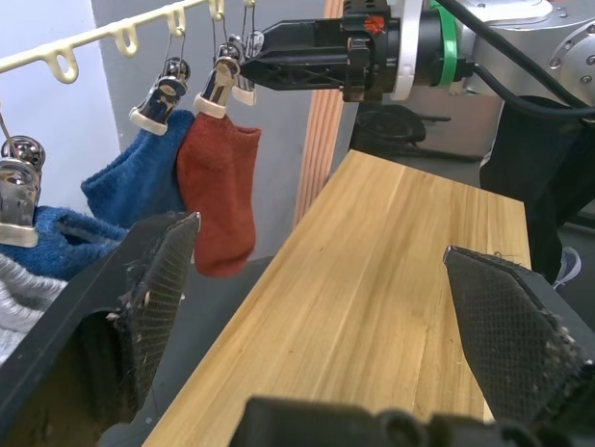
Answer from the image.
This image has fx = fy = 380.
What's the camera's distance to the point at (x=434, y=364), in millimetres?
About 340 millimeters
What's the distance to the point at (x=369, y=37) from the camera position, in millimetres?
About 215 millimeters
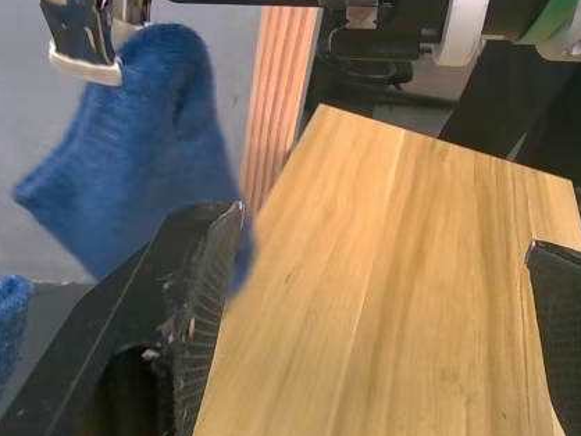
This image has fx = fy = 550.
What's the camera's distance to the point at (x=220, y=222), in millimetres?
About 88 millimeters
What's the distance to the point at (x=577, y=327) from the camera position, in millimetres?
About 80 millimeters
